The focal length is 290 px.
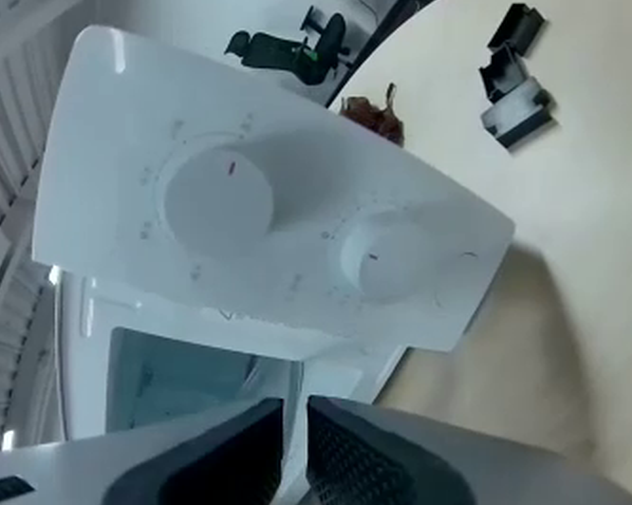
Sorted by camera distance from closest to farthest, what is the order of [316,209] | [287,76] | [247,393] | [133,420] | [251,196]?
[251,196], [316,209], [133,420], [247,393], [287,76]

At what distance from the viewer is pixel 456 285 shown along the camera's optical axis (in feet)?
0.532

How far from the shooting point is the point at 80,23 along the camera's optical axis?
1789 millimetres

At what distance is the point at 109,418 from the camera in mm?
159

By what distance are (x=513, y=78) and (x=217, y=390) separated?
0.589m

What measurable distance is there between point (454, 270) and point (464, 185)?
115 mm

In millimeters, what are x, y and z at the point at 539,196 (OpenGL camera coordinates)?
(155, 39, -171)

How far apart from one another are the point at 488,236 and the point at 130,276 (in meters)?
0.188

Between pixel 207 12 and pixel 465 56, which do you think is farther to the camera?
pixel 207 12

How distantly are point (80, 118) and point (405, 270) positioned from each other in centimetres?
14.1

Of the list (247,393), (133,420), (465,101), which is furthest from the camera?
(247,393)

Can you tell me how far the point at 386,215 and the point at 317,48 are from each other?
260.3 cm

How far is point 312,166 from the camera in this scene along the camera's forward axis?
4.31 inches

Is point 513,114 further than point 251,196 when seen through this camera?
Yes

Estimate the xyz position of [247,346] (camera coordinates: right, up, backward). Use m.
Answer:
(-0.042, -0.059, -0.170)

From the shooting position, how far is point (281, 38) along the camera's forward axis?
2249 mm

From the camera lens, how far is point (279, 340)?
176 mm

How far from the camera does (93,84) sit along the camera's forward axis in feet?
0.248

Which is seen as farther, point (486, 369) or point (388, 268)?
point (486, 369)

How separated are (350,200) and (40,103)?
3.728 m

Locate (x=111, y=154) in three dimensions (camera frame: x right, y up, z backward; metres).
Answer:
(-0.073, 0.036, -0.086)

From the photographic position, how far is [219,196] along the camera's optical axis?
0.291 feet

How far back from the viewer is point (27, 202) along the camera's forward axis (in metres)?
2.130
